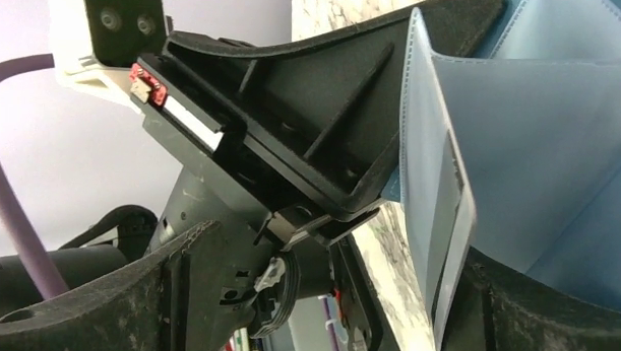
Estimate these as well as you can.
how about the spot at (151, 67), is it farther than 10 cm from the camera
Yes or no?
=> yes
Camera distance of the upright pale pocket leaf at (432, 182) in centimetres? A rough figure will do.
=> 10
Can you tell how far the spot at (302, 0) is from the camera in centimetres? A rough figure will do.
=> 43
